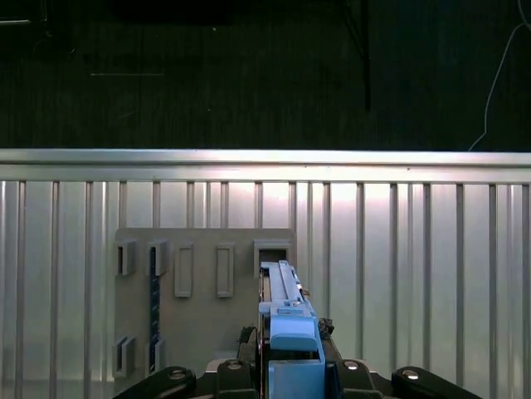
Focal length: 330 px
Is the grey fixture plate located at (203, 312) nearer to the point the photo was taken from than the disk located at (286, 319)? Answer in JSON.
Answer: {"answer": false}
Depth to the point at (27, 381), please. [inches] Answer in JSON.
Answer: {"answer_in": 14.8}
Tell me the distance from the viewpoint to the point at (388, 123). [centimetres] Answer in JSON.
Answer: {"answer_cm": 121.4}
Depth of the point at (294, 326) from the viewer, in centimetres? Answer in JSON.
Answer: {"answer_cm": 13.1}
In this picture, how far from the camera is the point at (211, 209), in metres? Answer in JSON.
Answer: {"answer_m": 0.382}
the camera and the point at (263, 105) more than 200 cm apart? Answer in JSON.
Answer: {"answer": false}
